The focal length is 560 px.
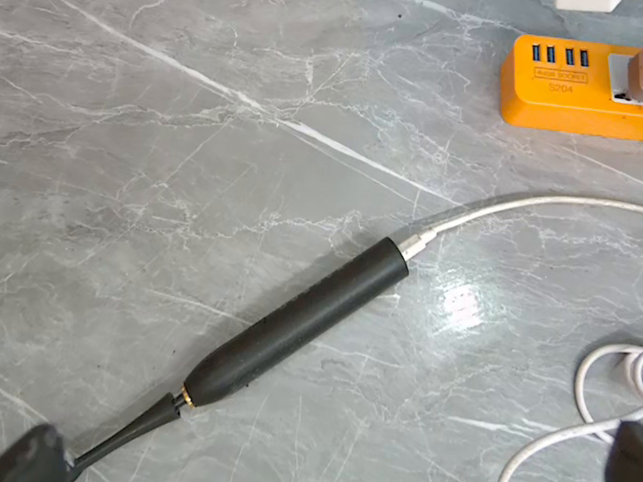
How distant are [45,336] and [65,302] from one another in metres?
0.020

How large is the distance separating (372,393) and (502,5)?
269 mm

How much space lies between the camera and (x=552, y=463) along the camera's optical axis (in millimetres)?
321

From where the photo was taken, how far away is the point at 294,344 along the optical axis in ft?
1.051

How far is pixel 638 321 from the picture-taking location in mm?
337

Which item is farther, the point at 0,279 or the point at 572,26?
the point at 572,26

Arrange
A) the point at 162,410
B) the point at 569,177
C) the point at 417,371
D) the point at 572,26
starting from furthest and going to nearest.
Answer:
the point at 572,26, the point at 569,177, the point at 417,371, the point at 162,410

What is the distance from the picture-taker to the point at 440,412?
32.7 centimetres

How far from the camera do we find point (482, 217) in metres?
0.352

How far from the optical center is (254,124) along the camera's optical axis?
368 mm

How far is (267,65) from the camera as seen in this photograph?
378 millimetres

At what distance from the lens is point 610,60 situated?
344 mm

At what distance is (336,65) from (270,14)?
0.062 metres

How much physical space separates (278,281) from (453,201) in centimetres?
11.9

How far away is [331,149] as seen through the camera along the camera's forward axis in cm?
36.3

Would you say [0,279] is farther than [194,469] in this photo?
Yes

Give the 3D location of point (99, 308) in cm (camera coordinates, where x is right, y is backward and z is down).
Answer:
(-12.9, -34.2, 3.4)

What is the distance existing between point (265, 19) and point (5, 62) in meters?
0.181

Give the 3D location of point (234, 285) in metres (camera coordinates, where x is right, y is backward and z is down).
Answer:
(-0.051, -0.344, 0.022)

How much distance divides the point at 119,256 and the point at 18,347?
69 mm

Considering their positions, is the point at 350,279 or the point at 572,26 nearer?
the point at 350,279

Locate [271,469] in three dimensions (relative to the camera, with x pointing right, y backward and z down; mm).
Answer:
(-26, -322, 110)

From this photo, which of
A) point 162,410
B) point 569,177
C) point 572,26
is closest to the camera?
point 162,410
